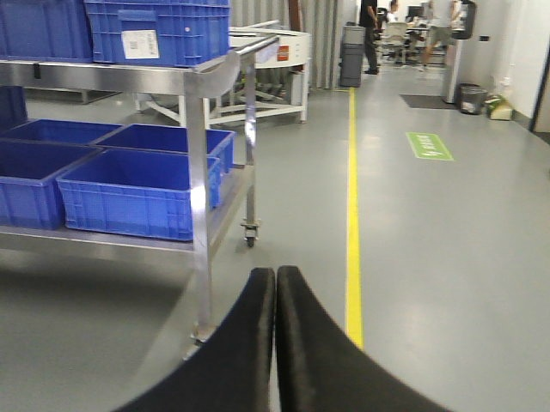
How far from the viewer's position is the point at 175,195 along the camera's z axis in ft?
3.978

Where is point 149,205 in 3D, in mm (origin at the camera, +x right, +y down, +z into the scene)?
(-353, 41, 1248)

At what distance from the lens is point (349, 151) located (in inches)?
134.28

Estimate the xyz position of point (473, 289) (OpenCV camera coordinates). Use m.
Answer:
(0.834, 0.403, 1.750)

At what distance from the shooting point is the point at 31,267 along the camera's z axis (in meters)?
1.817

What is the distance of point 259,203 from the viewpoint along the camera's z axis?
2.444 m

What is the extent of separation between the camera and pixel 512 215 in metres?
2.428

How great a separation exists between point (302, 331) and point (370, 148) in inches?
139.40

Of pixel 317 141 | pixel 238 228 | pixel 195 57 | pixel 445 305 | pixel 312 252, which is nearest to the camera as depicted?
pixel 195 57

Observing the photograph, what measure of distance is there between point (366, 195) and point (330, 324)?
259.6 cm

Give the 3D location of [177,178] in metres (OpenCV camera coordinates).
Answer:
(-0.337, -0.049, 1.539)

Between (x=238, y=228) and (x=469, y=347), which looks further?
(x=238, y=228)

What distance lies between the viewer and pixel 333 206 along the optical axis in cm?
244.2

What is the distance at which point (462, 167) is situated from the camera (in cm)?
315.3

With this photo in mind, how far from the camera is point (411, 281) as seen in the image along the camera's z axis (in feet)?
5.854

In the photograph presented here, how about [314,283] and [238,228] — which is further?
[238,228]

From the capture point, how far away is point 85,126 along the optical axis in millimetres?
1817

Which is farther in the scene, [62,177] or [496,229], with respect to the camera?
[496,229]

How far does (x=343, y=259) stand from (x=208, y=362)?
189.9 centimetres

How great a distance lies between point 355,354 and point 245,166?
1764mm

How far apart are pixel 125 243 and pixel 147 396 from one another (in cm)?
125.5

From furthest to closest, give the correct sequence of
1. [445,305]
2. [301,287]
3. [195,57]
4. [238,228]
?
[238,228] → [445,305] → [195,57] → [301,287]

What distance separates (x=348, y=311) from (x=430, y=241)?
747 mm
